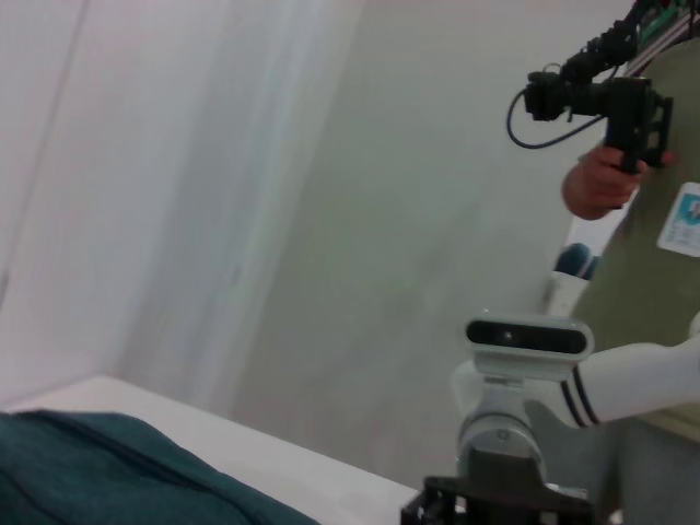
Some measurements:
Input: The person at (645, 219) to the spot at (95, 371), how far? Measure in m.
Output: 0.76
Input: The spot at (326, 331) to the spot at (366, 408), how far? Measure in m.
Output: 0.21
Input: The spot at (330, 287) to the spot at (330, 322), how far? Measure in m.
Output: 0.08
Input: The spot at (59, 196) to the spot at (656, 313), how far? Measure in m.
Output: 0.73
Input: Which is closer to where the photo was taken from, the spot at (656, 313) or the spot at (59, 196)?
Output: spot at (59, 196)
Input: Which of the two, the person at (645, 219) or the spot at (330, 287), is further from the camera?
Output: spot at (330, 287)
Input: Depth of the spot at (366, 408) from the viewer? Measure in m.
Output: 1.58
